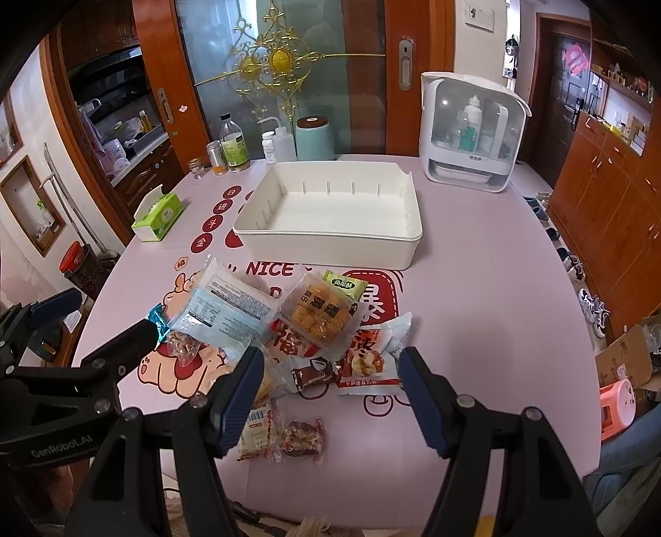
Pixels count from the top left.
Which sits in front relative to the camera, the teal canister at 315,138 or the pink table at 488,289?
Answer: The pink table
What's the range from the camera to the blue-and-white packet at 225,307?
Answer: 0.340 metres
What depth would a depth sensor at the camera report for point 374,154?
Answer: 0.745 metres
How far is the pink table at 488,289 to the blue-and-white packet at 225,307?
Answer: 0.436 metres
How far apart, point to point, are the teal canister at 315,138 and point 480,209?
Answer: 0.466 metres
